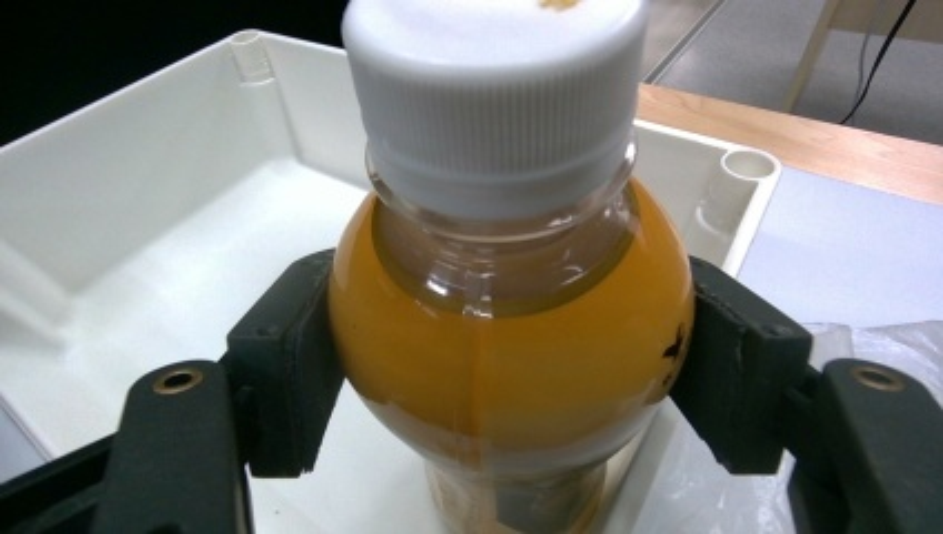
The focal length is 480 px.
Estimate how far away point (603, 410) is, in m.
0.07
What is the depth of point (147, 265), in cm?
26.9
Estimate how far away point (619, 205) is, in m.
0.07
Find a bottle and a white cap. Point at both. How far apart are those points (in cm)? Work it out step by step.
Bottle: pixel (512, 292), depth ≈ 6.8 cm
White cap: pixel (497, 81), depth ≈ 5.0 cm
Gap in the image plane ≈ 2.3 cm
Depth gap = 6.8 - 5.0 = 1.8 cm
Distance = sqrt(gap in the image plane^2 + depth gap^2) = sqrt(2.3^2 + 1.8^2) = 2.9 cm
